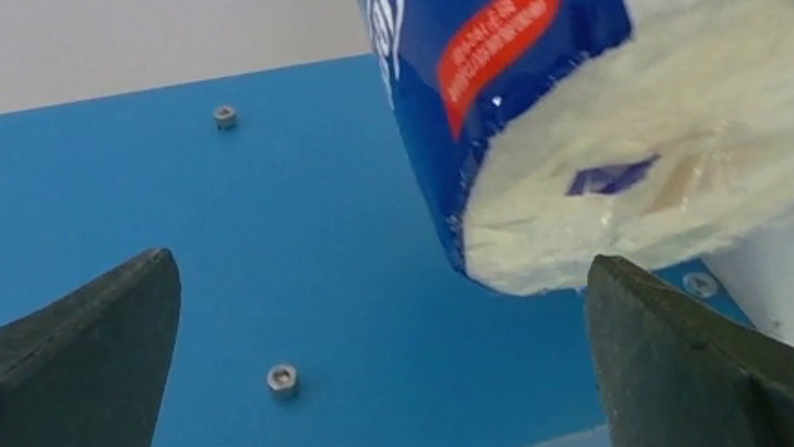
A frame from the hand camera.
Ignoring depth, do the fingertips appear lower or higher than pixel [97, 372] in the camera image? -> higher
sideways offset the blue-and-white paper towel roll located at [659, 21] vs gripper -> right 43 millimetres
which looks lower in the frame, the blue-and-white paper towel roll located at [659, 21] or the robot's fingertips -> the robot's fingertips
